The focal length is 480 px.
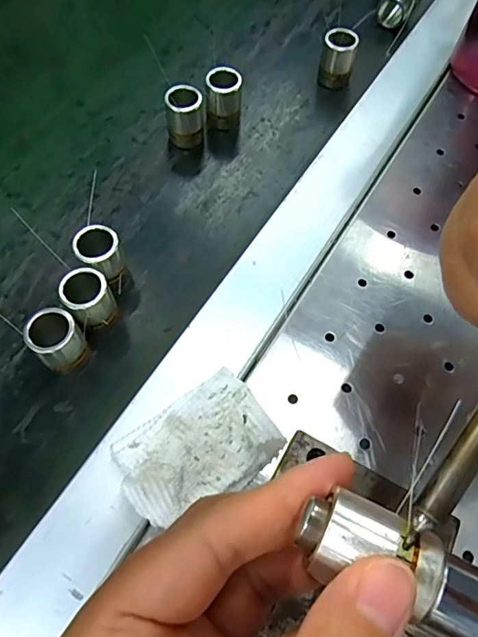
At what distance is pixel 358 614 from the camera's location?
0.106 metres

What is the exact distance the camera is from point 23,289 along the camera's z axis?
0.860 ft

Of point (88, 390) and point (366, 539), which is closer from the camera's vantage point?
point (366, 539)

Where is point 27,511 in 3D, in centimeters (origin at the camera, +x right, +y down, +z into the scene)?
(-9.6, 8.8, 21.8)

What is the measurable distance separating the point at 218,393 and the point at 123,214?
0.129 metres

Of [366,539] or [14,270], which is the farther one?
[14,270]

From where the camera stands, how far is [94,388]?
9.38 inches

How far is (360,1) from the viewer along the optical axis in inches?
16.05

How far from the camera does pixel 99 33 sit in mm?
365

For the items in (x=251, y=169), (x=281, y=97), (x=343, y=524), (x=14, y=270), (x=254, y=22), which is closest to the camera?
(x=343, y=524)

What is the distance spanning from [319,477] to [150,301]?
154 millimetres

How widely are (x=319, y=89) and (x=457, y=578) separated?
31.8 centimetres

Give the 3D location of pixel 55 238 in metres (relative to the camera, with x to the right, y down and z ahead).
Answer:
(-0.107, -0.046, 0.278)

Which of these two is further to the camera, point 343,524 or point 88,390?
point 88,390

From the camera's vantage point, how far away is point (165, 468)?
7.85 inches

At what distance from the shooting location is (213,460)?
0.705 feet

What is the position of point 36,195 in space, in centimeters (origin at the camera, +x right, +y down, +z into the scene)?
(-12.4, -7.5, 29.3)

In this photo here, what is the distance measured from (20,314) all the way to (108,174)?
0.105 meters

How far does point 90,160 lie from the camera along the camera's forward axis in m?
0.304

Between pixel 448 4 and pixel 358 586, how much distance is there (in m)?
0.462

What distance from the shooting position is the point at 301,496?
5.25 inches

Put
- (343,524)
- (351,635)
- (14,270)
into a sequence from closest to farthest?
(351,635), (343,524), (14,270)
